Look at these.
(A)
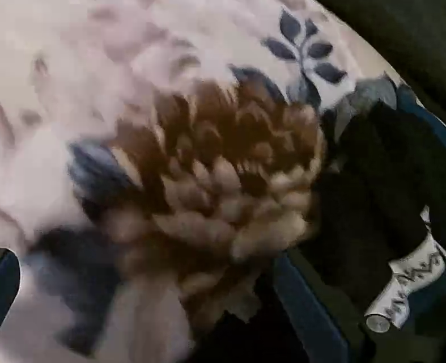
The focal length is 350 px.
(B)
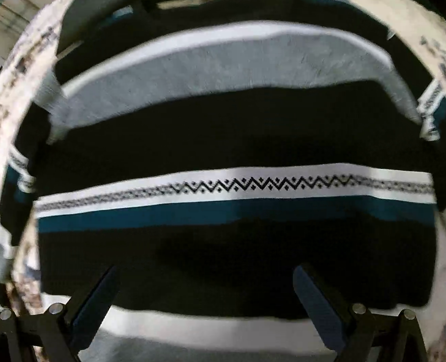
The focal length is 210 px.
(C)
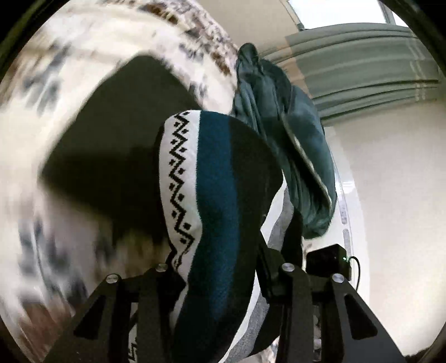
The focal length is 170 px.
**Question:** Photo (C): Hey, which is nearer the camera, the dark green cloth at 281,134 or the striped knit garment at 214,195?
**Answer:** The striped knit garment sits closer.

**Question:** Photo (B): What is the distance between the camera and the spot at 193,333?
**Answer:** It's roughly 12.7cm from the lens.

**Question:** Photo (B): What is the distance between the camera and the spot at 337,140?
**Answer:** I'd estimate 15.1cm.

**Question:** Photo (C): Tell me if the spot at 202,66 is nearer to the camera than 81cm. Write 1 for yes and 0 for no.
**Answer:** 1

